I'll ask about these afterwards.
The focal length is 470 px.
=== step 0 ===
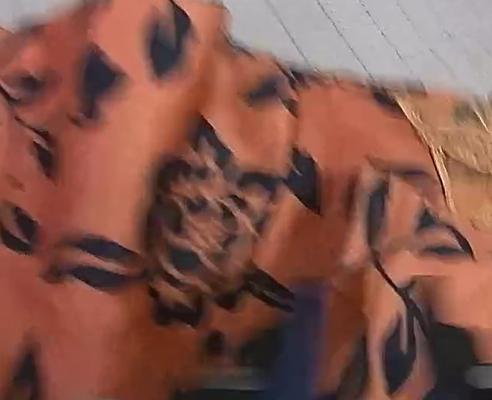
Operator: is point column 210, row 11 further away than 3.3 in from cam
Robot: yes
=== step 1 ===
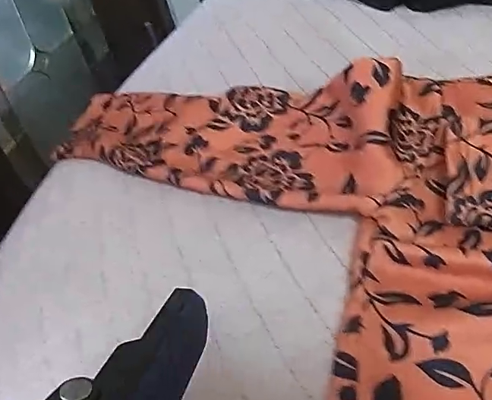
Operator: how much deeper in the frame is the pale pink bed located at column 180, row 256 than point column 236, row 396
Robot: 3.7 in
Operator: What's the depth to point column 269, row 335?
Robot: 11.8 in
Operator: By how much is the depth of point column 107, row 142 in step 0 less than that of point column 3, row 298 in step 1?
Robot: 10.1 in
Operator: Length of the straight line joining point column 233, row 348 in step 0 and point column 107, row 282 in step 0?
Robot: 1.9 in
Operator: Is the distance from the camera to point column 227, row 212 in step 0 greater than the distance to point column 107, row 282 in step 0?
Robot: yes
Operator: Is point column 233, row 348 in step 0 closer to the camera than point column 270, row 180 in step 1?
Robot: yes
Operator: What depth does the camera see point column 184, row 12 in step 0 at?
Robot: 6.4 in
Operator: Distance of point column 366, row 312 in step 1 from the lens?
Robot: 11.0 in
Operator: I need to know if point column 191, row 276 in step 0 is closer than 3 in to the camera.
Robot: no
